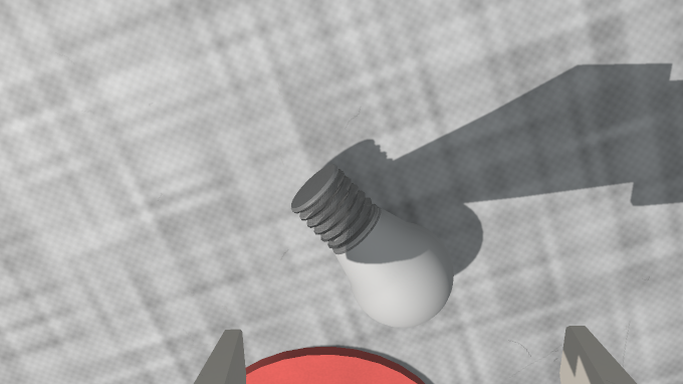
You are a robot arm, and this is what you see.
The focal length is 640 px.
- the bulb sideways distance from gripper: left 0.3 centimeters
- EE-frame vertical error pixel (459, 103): up 3.3 centimeters
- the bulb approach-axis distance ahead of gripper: 3.7 centimeters
